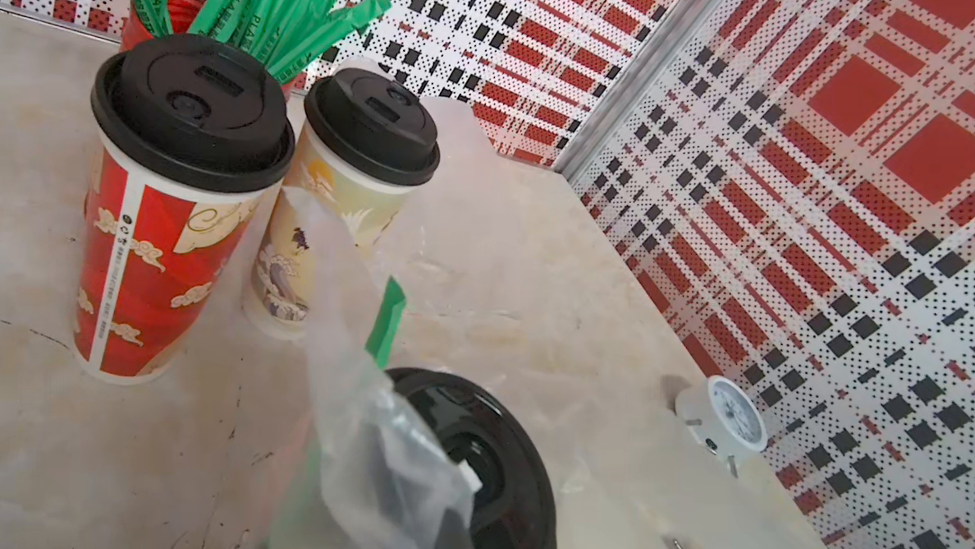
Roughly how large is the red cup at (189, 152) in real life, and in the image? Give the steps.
Actual size ≈ 17.4 cm
Endpoints: (174, 357), (199, 36)
Size in the image = √((199 - 174)² + (357 - 36)²) = 322 px
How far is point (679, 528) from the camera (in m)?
0.49
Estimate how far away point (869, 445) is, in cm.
62.6
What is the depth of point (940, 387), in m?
0.58
